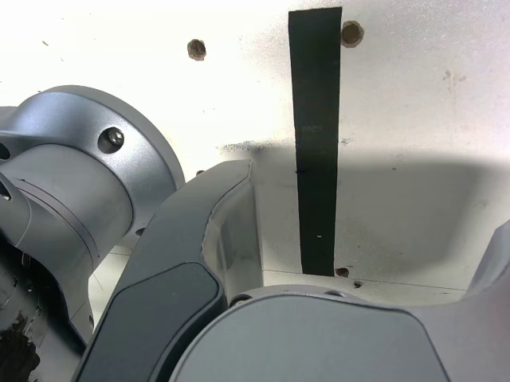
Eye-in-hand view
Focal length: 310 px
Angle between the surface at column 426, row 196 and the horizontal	0°
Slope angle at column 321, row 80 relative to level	0°
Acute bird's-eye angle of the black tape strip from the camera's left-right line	83°
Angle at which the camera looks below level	52°
